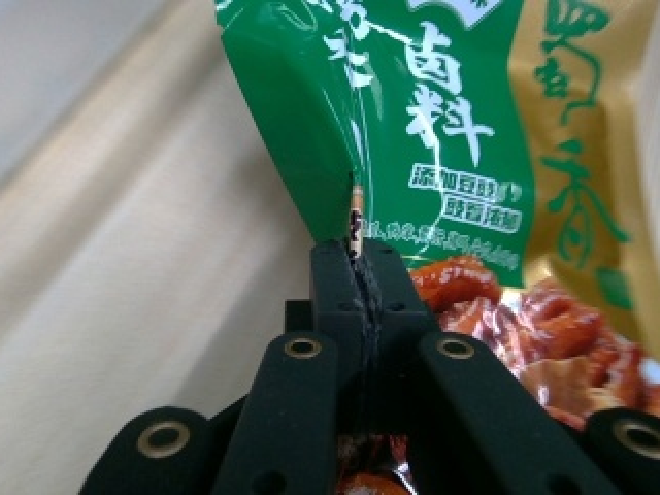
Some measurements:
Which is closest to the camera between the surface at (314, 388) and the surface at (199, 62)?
The surface at (314, 388)
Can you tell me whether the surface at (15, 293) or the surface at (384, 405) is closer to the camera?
The surface at (384, 405)
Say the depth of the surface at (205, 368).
0.116 metres
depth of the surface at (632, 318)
0.134 metres
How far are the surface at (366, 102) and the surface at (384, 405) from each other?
0.072 metres
